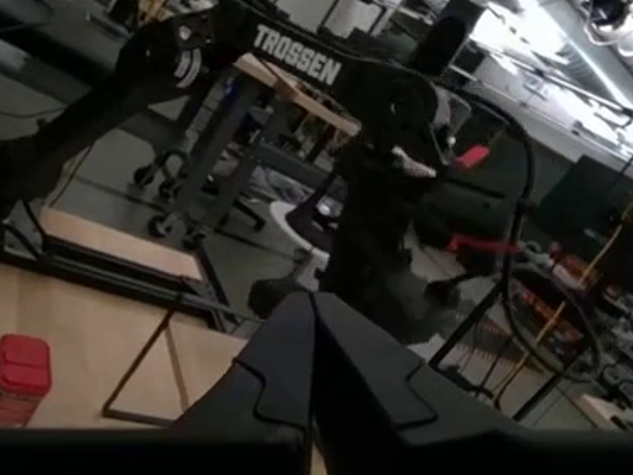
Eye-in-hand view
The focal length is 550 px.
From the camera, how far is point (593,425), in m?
2.219
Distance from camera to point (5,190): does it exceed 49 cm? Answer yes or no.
yes
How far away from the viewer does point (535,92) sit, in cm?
534.7
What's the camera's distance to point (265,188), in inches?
114.9
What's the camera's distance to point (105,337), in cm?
70.7
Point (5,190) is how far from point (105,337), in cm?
22.8
